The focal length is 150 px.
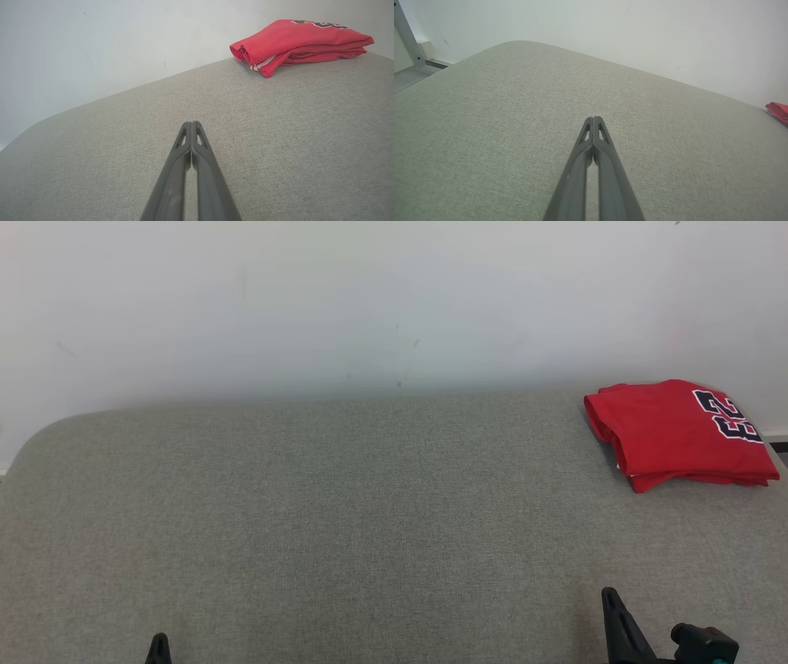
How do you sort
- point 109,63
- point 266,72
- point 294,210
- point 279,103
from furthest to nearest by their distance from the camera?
point 109,63 > point 266,72 > point 279,103 > point 294,210

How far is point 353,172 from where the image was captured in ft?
0.44

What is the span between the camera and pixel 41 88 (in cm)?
63.1

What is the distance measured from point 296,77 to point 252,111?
116 mm

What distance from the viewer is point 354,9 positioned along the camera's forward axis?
50.3 cm

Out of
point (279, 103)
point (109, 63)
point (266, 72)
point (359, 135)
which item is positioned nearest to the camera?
point (359, 135)

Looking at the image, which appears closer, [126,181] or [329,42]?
[126,181]

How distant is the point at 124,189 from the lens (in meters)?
0.18

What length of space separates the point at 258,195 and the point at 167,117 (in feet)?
0.59

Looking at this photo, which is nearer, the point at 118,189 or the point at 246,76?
the point at 118,189

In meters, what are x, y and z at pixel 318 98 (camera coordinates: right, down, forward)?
(0.169, -0.033, 0.207)

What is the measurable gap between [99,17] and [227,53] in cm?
46.8

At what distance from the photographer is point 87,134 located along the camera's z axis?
11.27 inches

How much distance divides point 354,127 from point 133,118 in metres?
0.33

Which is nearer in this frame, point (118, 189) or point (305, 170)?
point (305, 170)

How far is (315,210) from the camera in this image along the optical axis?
0.12 meters

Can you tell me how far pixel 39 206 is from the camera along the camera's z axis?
0.19m

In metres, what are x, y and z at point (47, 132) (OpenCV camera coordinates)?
(-0.357, 0.025, 0.347)

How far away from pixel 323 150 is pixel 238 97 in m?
0.14

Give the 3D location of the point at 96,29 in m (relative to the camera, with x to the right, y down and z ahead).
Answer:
(-0.358, -0.327, 0.524)

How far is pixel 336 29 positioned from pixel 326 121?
20.3 centimetres

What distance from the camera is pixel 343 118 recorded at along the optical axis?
175mm

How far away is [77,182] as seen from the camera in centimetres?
20.5
